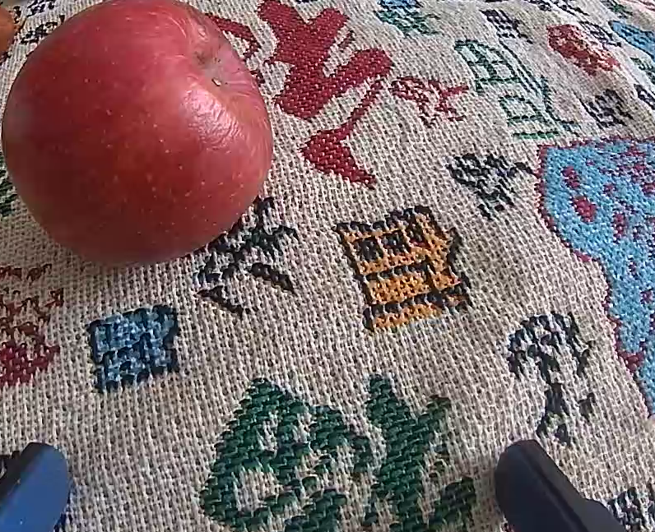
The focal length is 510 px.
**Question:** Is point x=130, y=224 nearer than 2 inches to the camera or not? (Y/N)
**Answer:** N

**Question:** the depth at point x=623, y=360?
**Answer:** About 127 millimeters

